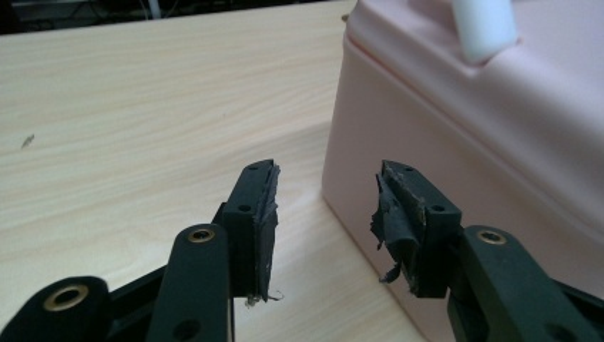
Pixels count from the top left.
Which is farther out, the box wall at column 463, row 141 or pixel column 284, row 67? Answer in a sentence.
Given the box wall at column 463, row 141 and pixel column 284, row 67, the farther one from the lens is pixel column 284, row 67.
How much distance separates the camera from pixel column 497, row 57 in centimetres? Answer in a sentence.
Seen from the camera, pixel column 497, row 57 lies at a depth of 10.0 centimeters.
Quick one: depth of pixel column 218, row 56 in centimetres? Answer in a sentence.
The distance between the lens and pixel column 218, row 56 is 38.2 centimeters.
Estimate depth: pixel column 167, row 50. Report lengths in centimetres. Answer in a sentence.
From the lens, pixel column 167, row 50 is about 38.2 centimeters away.
